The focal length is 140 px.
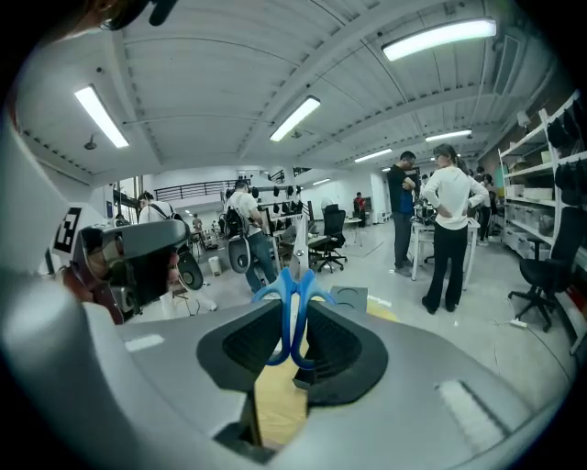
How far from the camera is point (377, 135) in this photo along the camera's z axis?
2.74 metres

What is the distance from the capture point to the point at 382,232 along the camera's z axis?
12.643 ft

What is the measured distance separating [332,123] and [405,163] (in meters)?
1.81

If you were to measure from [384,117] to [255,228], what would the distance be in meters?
3.02

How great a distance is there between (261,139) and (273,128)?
498 mm

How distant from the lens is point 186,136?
181.6 centimetres

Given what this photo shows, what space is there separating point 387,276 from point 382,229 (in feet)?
9.92

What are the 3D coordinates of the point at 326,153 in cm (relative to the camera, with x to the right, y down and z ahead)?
(95.6, -242.3, 386.0)

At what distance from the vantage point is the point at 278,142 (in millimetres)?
2961

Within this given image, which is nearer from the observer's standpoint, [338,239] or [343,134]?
[338,239]

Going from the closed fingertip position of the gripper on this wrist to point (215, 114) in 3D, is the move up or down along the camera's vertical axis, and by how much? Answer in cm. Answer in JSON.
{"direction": "up", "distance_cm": 187.0}

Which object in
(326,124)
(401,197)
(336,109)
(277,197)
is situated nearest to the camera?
(401,197)

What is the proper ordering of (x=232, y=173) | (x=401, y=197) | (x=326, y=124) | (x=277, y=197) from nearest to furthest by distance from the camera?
(x=401, y=197), (x=326, y=124), (x=277, y=197), (x=232, y=173)

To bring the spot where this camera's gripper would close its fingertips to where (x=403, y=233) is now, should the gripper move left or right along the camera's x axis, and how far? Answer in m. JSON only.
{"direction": "right", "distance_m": 1.469}

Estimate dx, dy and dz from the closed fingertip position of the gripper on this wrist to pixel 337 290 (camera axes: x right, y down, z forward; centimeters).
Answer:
(18.0, 18.1, 41.2)

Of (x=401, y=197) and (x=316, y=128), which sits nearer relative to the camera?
(x=401, y=197)

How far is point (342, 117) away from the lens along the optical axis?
2.13m

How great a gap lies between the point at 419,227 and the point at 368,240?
7.327 ft

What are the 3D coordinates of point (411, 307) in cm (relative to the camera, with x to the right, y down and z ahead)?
(118.4, 76.9, 105.1)

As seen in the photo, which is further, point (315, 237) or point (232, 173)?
point (232, 173)

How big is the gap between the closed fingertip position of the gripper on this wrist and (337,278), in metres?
2.07

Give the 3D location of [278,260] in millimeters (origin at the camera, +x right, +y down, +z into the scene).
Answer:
(-284, 476, 2319)

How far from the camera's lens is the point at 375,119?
2.01 meters

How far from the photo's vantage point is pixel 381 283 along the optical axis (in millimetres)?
1593

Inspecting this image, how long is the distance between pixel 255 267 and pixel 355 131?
3283 millimetres

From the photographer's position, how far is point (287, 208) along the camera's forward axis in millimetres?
3453

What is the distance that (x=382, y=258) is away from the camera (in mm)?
2266
